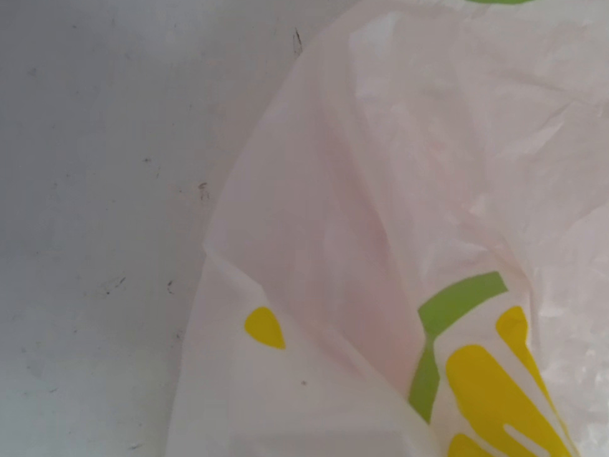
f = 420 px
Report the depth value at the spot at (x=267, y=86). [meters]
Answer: About 0.178 m.
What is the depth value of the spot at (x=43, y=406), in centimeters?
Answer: About 14.8 cm.
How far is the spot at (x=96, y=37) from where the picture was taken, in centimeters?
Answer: About 15.7 cm.
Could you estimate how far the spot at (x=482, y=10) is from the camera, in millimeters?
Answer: About 127 mm.
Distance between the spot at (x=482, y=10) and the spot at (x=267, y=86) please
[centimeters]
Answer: About 8.8 cm.
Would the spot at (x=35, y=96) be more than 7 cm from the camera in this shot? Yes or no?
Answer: Yes.
